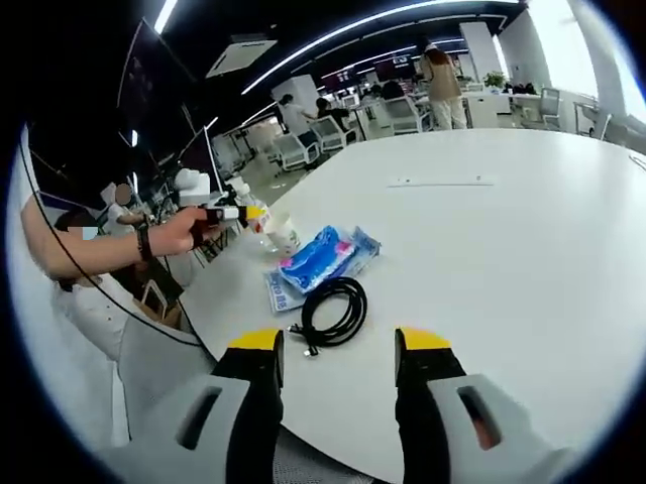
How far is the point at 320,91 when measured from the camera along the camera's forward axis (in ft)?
16.35

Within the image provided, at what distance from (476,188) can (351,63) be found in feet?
19.16

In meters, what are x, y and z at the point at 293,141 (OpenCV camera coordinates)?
(-0.611, -1.415, 2.988)

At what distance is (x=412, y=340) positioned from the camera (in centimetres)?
8.7

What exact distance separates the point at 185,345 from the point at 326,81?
397.9cm

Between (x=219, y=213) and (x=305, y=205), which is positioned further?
(x=305, y=205)

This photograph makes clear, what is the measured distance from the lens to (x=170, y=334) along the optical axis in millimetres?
282

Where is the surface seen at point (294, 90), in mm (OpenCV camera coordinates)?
(-1058, -3905, 4731)

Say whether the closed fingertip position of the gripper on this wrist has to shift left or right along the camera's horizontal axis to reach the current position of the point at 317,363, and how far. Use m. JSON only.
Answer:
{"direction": "left", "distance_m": 0.032}

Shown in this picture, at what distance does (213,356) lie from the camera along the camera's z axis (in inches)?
11.49

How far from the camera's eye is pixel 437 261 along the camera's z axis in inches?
11.75

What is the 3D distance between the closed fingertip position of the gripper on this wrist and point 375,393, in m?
0.13

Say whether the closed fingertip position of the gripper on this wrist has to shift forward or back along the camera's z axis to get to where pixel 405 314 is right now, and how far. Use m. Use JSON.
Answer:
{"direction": "forward", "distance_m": 0.124}

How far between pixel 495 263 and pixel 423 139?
2.502 feet

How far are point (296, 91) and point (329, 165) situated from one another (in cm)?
523.1

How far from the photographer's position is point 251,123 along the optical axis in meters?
5.06

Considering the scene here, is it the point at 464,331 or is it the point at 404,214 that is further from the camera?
the point at 404,214

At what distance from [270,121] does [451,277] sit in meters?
6.02

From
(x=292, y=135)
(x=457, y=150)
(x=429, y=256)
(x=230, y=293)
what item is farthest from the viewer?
(x=292, y=135)

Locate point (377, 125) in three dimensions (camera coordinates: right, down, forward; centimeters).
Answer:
(114.5, -287.1, 500.6)

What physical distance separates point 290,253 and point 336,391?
1.008 ft

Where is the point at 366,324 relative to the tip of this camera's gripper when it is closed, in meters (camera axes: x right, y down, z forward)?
(0.033, 0.063, 0.134)

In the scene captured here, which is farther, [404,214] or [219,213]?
[404,214]

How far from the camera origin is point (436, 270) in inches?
11.27

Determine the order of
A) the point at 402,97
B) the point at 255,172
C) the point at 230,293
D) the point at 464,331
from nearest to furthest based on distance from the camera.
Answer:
1. the point at 464,331
2. the point at 230,293
3. the point at 402,97
4. the point at 255,172

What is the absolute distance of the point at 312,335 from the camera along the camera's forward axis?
0.26m

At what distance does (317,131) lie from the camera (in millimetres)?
2879
